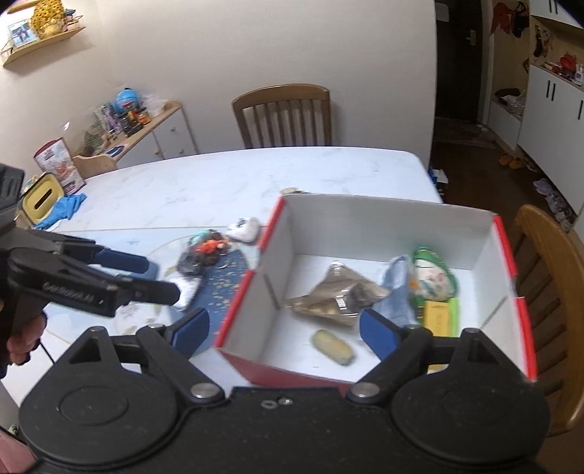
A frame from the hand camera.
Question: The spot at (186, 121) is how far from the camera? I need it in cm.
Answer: 130.4 cm

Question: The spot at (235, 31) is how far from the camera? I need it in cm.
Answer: 93.6 cm

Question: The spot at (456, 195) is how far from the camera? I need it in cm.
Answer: 158.2 cm

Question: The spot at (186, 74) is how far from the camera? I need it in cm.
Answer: 110.9 cm

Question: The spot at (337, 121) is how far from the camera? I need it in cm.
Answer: 123.1 cm

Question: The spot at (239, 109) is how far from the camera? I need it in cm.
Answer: 113.7 cm

